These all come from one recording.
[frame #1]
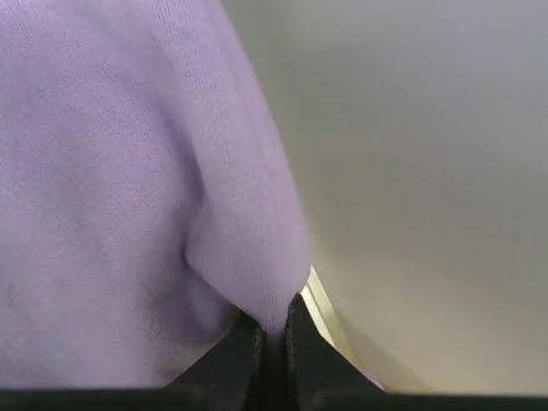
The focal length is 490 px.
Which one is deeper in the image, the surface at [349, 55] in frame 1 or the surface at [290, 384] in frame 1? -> The surface at [349, 55] in frame 1
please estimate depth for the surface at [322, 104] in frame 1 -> 0.167m
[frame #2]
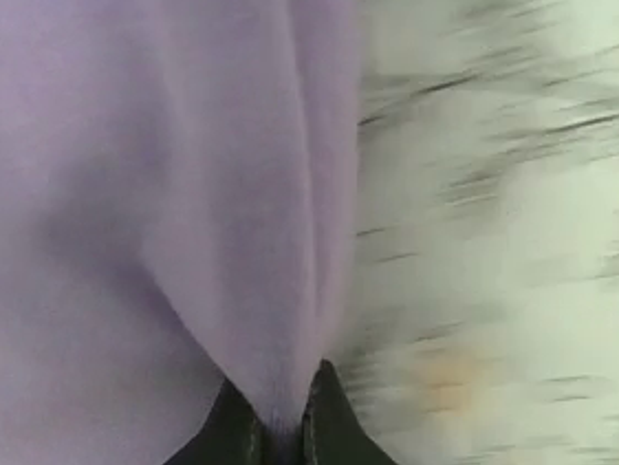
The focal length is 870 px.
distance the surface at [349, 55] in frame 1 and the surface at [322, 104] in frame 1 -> 0.023m
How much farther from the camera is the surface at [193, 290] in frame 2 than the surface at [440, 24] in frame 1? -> 0.027m
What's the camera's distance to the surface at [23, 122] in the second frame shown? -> 0.150m
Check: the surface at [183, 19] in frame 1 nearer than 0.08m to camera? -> No
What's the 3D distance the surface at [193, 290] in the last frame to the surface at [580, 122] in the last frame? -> 0.071m
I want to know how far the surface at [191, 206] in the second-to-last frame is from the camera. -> 0.150m
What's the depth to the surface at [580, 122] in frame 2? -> 0.146m
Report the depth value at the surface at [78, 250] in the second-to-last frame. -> 0.146m
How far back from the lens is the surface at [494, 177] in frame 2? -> 0.151m
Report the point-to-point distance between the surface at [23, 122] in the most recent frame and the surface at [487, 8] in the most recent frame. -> 0.081m
